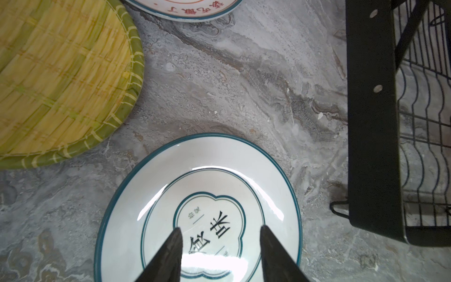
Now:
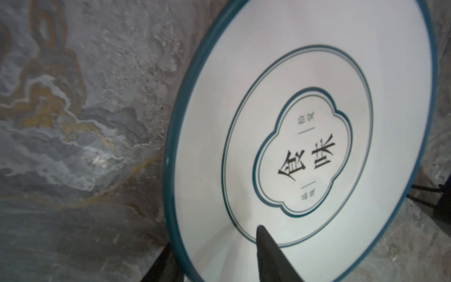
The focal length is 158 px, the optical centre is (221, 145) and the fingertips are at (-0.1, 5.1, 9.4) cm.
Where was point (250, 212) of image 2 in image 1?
out of view
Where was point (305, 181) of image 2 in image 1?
[215, 249]
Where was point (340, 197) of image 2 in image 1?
[256, 246]
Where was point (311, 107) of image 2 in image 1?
[195, 205]
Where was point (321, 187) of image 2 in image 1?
[232, 247]
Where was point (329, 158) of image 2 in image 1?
[227, 226]
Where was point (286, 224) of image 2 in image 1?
out of view
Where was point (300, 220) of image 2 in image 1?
[225, 278]
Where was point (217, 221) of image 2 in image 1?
out of view
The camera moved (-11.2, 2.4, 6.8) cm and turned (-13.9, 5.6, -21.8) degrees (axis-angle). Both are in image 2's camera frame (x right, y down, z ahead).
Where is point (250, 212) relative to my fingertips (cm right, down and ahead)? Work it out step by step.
Match in image 1: out of view, so can't triangulate
Depth ≈ 10.2 cm
Right of the camera ≈ 1.9 cm
Down from the camera ≈ 4.0 cm
Offset = (right, down, depth) - fingertips = (1.9, 4.0, 10.2) - (-0.1, 5.1, 9.4) = (2.0, -1.1, 0.8) cm
Between the fingers? maybe
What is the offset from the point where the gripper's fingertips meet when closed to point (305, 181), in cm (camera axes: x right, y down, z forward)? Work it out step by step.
Match in image 1: (215, 249)
Lens distortion: small
Corrected for the turn = (215, 249) rotated by (13.9, -5.6, 21.8) degrees = (173, 192)
Parallax in x = 173 - 305 = -132 px
Pixels from centre = 173 - 221 = -48 px
Depth = (focal length × move right - pixels from centre × move ahead) / parallax = (158 × (-11.2) - (-48) × 6.8) / (-132) = (-1769.6 - (-326.4)) / (-132) = -1443.2 / (-132) = 10.9 cm
Right of the camera ≈ 5.8 cm
Down from the camera ≈ 2.3 cm
Offset = (right, down, depth) - fingertips = (5.8, 2.3, 10.9) - (-0.1, 5.1, 9.4) = (5.9, -2.8, 1.5) cm
Between the fingers? no
